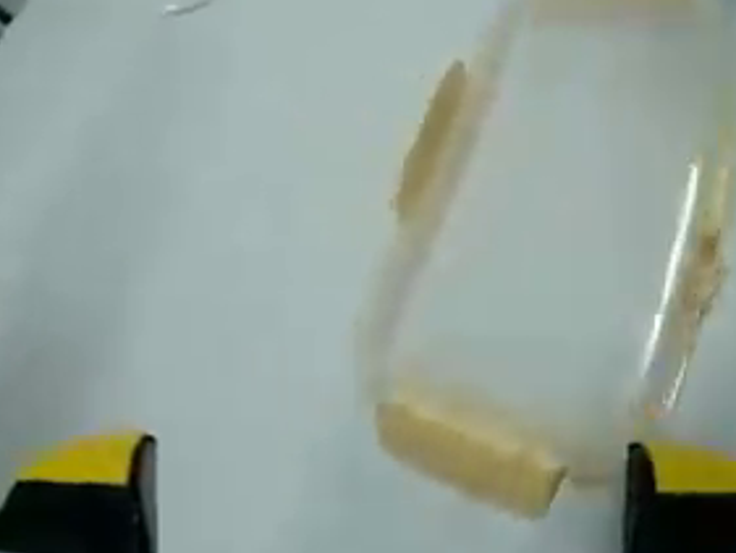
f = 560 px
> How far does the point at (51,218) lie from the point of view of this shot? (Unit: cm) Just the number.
36.5
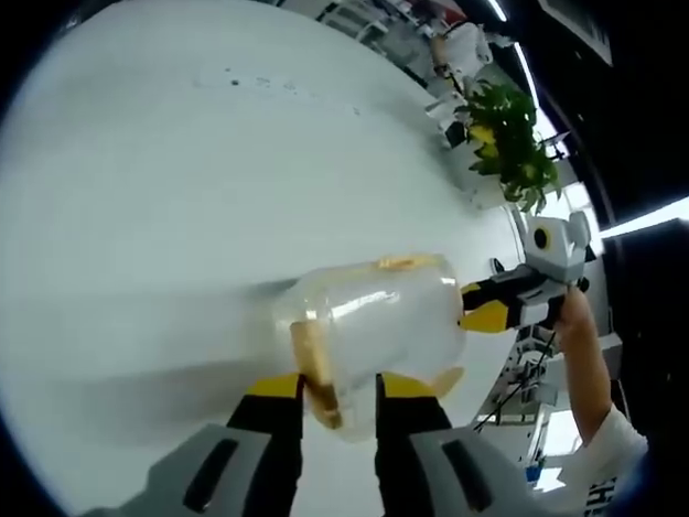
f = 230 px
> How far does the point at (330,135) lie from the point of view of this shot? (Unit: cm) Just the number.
27.8
